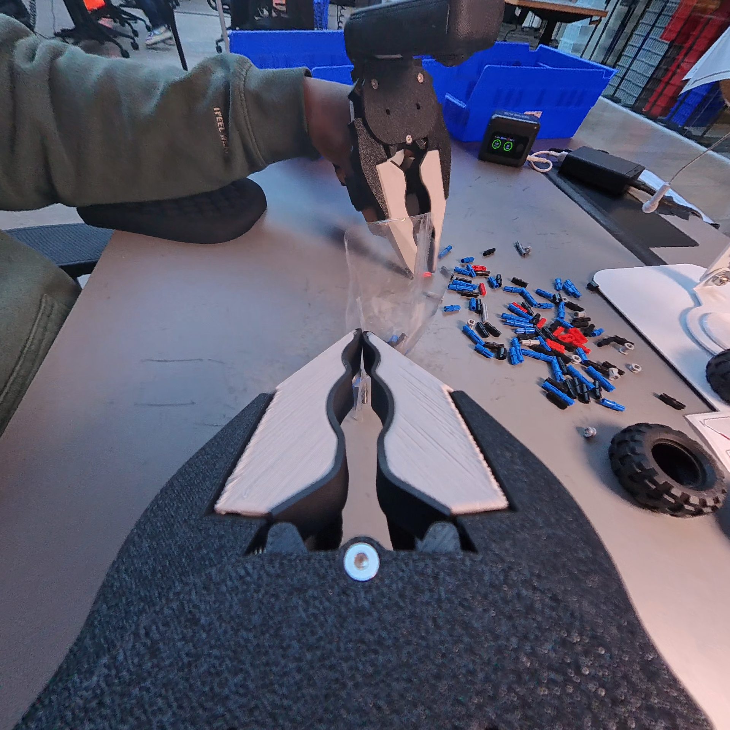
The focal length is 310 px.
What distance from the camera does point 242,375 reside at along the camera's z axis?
22.2 cm

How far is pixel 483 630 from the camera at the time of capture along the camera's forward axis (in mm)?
44

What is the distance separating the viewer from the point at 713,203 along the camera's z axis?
2221 millimetres

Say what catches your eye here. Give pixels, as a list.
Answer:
- black tyre (667, 470)
- clear plastic bag (389, 300)

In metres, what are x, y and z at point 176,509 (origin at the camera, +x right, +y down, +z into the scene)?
(-0.039, 0.030, 0.064)

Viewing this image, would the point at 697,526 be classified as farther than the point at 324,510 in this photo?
Yes

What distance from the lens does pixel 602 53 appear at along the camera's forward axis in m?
3.951

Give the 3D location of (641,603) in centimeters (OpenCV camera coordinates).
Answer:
(14.4, 12.5, 16.0)

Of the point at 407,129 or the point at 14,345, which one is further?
the point at 407,129

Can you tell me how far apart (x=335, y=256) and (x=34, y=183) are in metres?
0.278

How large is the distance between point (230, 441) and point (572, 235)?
463 mm

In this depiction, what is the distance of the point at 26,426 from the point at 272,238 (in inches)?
9.68

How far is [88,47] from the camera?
312.3 centimetres

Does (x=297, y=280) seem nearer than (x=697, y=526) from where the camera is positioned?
No

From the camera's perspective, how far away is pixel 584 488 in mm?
194

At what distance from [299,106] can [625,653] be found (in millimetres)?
364

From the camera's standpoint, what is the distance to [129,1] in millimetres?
3798

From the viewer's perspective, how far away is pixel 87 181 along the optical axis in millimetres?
284
